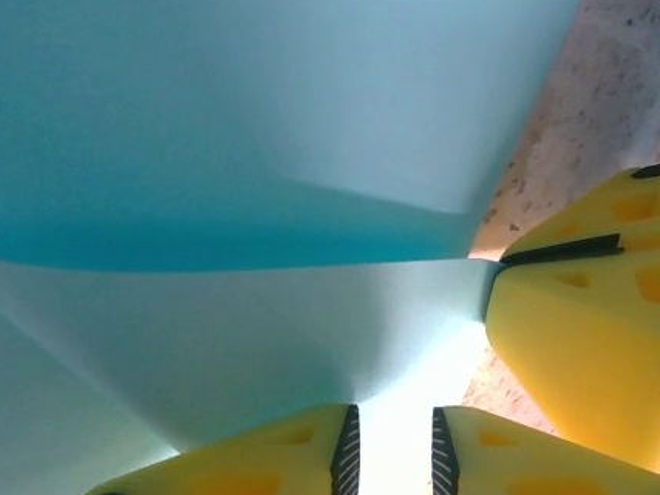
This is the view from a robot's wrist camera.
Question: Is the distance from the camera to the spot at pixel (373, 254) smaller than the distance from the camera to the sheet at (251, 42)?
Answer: no

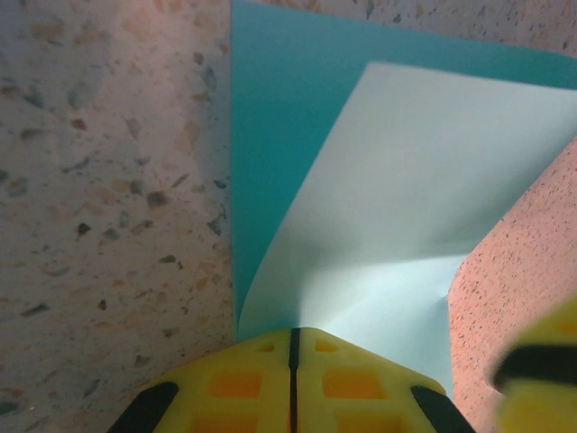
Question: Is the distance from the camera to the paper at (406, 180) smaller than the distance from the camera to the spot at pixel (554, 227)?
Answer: yes

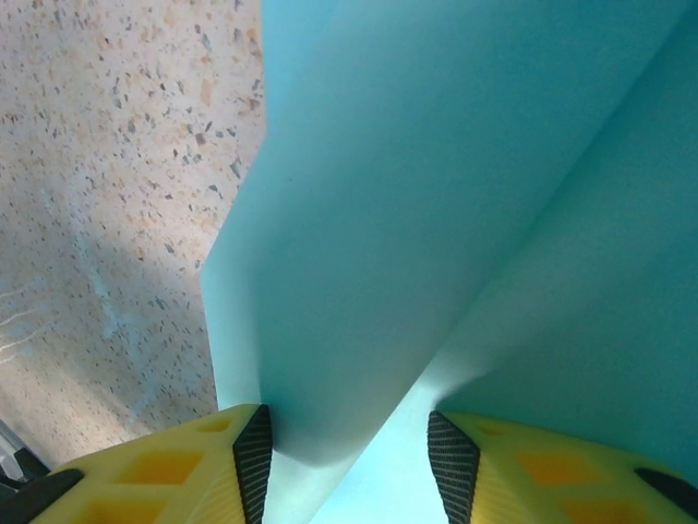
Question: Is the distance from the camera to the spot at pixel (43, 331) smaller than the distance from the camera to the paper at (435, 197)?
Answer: no

